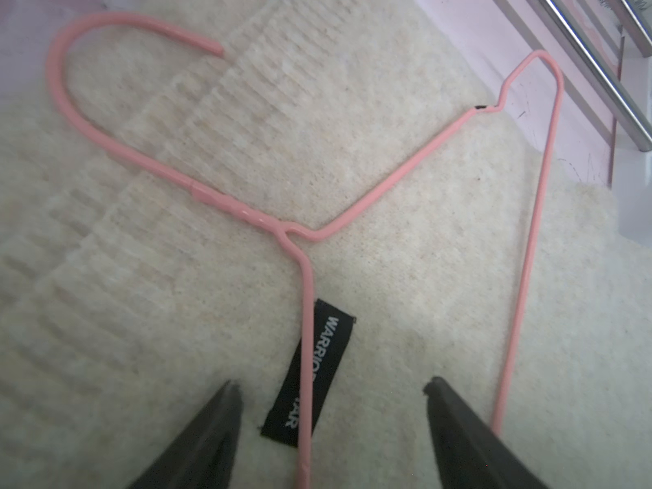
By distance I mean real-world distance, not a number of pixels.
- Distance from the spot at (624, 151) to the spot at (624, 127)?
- around 3.6 cm
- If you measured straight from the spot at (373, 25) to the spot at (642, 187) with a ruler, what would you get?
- around 31.5 cm
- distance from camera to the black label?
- around 10.7 cm
